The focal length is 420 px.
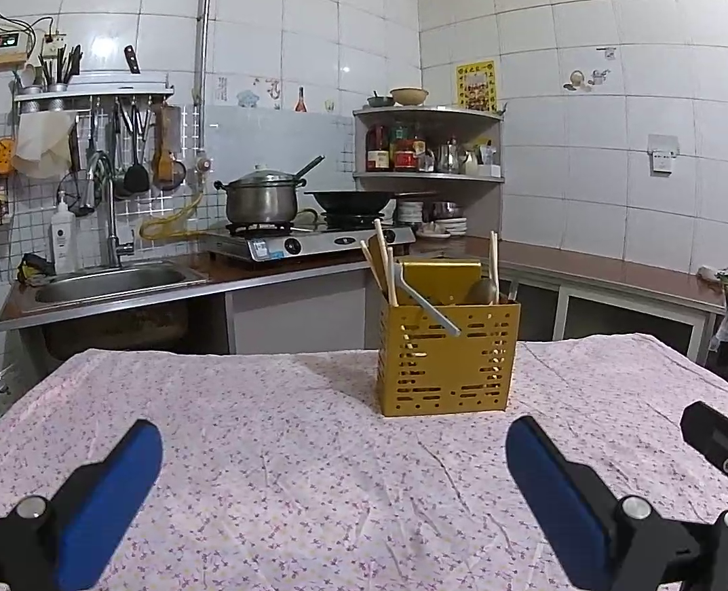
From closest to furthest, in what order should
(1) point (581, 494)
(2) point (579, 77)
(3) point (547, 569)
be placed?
(1) point (581, 494)
(3) point (547, 569)
(2) point (579, 77)

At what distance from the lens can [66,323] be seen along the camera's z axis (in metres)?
0.83

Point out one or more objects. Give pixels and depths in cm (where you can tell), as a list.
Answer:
- pot [261,197]: 127.3 cm
- wok [349,199]: 153.0 cm
- brown spoon [482,288]: 49.5 cm
- white spoon [425,302]
- yellow perforated utensil holder [450,357]: 44.4 cm
- sink [115,286]

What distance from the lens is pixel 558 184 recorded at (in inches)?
68.65

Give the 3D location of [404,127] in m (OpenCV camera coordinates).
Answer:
(0.211, -0.825, 1.948)

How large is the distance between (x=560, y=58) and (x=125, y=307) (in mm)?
2001

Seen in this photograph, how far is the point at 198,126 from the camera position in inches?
55.70

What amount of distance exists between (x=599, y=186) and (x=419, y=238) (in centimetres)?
89.0

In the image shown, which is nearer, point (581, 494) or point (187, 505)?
point (581, 494)

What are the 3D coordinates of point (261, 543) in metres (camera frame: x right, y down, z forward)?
(-0.071, 0.180, 0.258)

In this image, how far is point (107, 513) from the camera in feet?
0.23

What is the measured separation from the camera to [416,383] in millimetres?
448

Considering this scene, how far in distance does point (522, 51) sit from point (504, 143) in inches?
19.56

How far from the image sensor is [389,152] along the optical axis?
1947 mm

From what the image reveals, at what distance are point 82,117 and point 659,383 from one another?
1.68 m

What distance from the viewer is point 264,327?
47.75 inches

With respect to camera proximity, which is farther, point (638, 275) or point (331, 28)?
point (331, 28)

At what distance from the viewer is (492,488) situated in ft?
1.08
